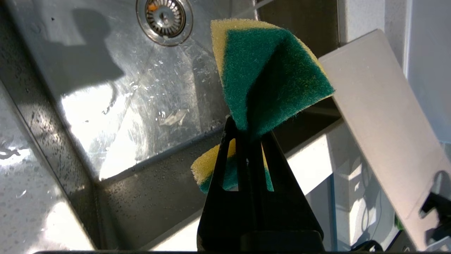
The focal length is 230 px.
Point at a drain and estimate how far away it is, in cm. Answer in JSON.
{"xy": [165, 15], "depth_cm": 45.5}
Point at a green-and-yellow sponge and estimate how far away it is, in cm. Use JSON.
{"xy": [249, 64], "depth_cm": 9.8}
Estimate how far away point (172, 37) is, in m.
0.468
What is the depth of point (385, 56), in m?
0.447
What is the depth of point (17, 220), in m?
0.196
